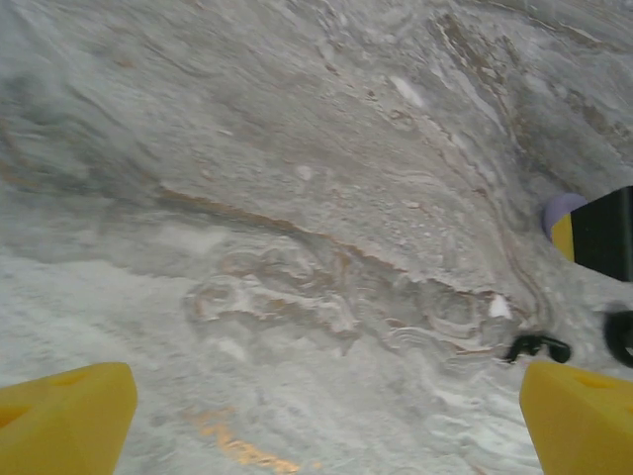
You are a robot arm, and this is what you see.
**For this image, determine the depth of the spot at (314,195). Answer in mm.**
about 250 mm

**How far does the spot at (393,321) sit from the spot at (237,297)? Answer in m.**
about 0.103 m

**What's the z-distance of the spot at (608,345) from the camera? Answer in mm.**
about 332 mm

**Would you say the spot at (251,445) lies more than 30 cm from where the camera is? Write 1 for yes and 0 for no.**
0

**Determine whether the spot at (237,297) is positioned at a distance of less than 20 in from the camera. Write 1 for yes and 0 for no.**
1

